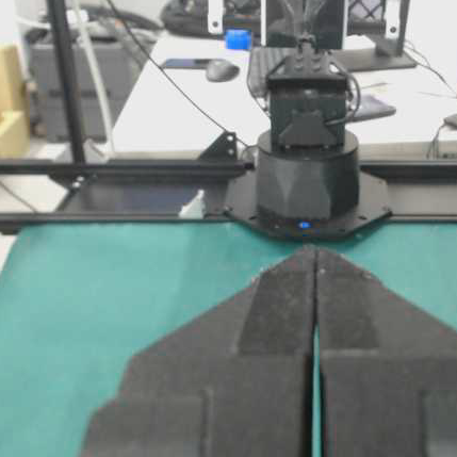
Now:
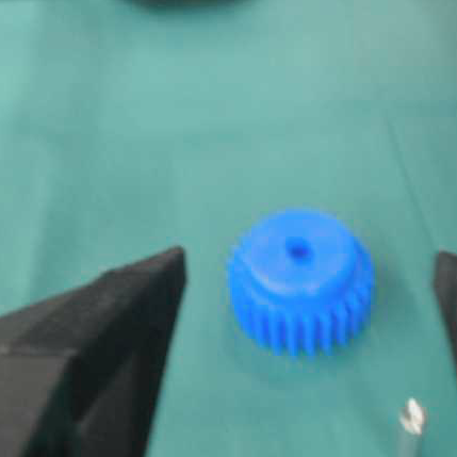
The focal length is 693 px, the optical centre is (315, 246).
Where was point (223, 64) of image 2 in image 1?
hidden
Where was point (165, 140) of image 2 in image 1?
hidden
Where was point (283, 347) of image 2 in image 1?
out of view
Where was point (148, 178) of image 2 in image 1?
hidden
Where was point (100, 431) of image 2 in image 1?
on the gripper
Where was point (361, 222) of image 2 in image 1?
hidden
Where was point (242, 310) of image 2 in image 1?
out of view
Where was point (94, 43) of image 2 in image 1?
[230, 264]
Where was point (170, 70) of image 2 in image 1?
hidden
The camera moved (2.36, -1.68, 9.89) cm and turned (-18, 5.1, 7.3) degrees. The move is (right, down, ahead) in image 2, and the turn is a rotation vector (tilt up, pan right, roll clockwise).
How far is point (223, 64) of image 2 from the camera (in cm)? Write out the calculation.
In image 1: hidden, so can't triangulate
Depth by eye ≈ 55.5 cm
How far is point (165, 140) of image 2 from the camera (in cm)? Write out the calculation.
In image 1: hidden, so can't triangulate
Depth by eye ≈ 49.1 cm
